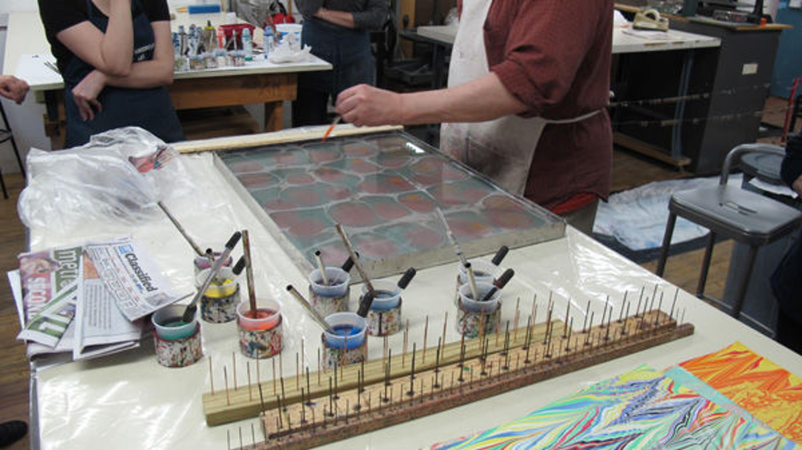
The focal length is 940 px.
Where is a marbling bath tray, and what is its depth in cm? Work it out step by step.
Position in the image: (379, 201)
Edge pixels: (220, 170), (562, 227)
Apparent span = sqrt((562 - 220)**2 + (227 - 170)**2) = 347 px
Real span ~ 77.4 cm
Depth = focal length * real span / apparent span = 940 * 77.4 / 347 = 209.7 cm
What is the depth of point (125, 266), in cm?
176.8
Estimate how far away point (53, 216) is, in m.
2.040
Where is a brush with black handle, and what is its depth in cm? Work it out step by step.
Position in the image: (210, 277)
Edge pixels: (184, 321), (238, 231)
Apparent span = sqrt((238 - 184)**2 + (321 - 231)**2) = 105 px
Real span ~ 17.7 cm
Depth = focal length * real span / apparent span = 940 * 17.7 / 105 = 158.5 cm
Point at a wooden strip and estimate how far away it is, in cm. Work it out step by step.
Position in the image: (454, 387)
Edge pixels: (252, 445), (688, 323)
Apparent span = sqrt((688 - 252)**2 + (445 - 323)**2) = 453 px
Real span ~ 72.4 cm
Depth = focal length * real span / apparent span = 940 * 72.4 / 453 = 150.2 cm
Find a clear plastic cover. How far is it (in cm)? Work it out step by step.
Position in the image: (103, 181)
Edge pixels: (19, 198), (181, 165)
Apparent span = sqrt((181 - 19)**2 + (198 - 165)**2) = 165 px
Real span ~ 37.2 cm
Depth = focal length * real span / apparent span = 940 * 37.2 / 165 = 211.9 cm
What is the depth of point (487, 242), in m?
1.937
